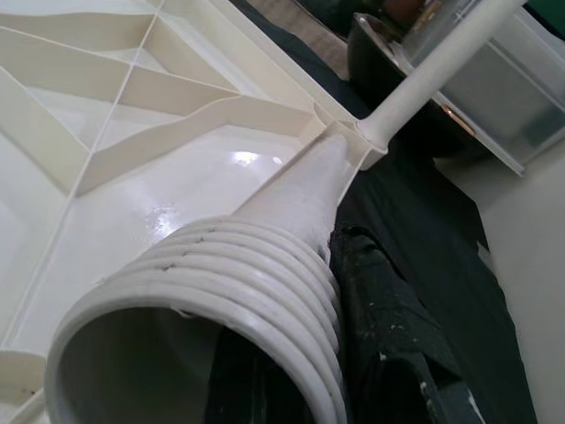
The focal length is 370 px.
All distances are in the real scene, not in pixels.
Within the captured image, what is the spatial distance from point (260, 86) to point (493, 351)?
319 mm

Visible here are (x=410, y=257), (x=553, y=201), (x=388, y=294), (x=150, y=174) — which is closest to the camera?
(x=388, y=294)

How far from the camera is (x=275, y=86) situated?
0.351 m

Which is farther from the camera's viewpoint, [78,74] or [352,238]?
[78,74]

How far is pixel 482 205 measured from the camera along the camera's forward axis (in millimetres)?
591

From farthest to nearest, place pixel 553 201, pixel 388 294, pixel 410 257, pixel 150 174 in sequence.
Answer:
pixel 553 201 → pixel 410 257 → pixel 150 174 → pixel 388 294

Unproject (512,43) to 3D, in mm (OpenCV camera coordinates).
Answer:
(282, -207, 450)

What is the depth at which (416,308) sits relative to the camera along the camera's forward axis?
6.3 cm

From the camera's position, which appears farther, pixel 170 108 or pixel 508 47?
pixel 508 47

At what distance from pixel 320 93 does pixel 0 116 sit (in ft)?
0.843

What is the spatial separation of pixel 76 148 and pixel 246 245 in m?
0.136

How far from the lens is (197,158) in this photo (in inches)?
8.91

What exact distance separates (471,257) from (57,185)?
16.53 inches

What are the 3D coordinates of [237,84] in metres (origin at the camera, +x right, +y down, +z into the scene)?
(-0.040, -0.111, 0.322)

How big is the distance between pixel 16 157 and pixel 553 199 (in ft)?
1.898

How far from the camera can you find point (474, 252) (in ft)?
1.455

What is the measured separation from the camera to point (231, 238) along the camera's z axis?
6.5 cm

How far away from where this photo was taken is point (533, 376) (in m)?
0.365

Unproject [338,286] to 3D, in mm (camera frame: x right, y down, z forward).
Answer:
(11, 14, 72)

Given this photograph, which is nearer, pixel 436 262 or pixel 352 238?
pixel 352 238

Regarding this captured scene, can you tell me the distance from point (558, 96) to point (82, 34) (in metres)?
0.537

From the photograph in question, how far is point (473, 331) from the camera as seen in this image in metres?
0.328

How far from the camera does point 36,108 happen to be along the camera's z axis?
165mm
